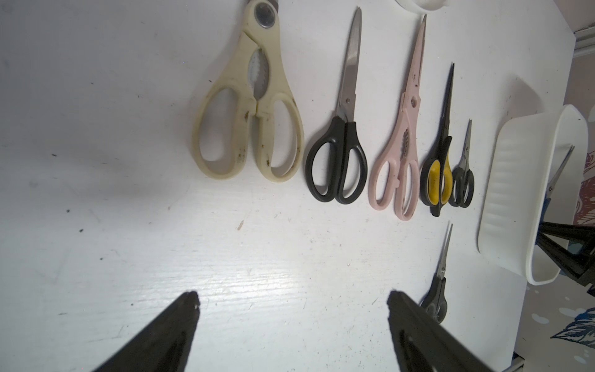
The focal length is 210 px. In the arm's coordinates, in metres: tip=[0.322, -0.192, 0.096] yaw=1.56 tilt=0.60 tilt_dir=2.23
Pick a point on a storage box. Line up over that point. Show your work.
Storage box: at (521, 193)
Spot straight below the gripper: (245, 238)
Error right in the image ≈ 0.371 m
Error up in the image ≈ 0.013 m
Image right, in the arm's axes = (cos(yaw), sin(yaw)) = (cos(1.56), sin(1.56)) = (0.011, 1.000)
Image up, in the arm's axes = (-sin(yaw), cos(yaw)) = (-1.000, 0.011)
Move = error right * image right + error up * image up = 0.371 * (0.011, 1.000) + 0.013 * (-1.000, 0.011) = (-0.009, 0.371) m
New position = tip + move = (0.322, -0.192) + (-0.009, 0.371) = (0.313, 0.179) m
Distance to move = sqrt((-0.009)^2 + 0.371^2) = 0.371 m
Already lined up (within 0.02 m)? 0.371 >= 0.02, so no
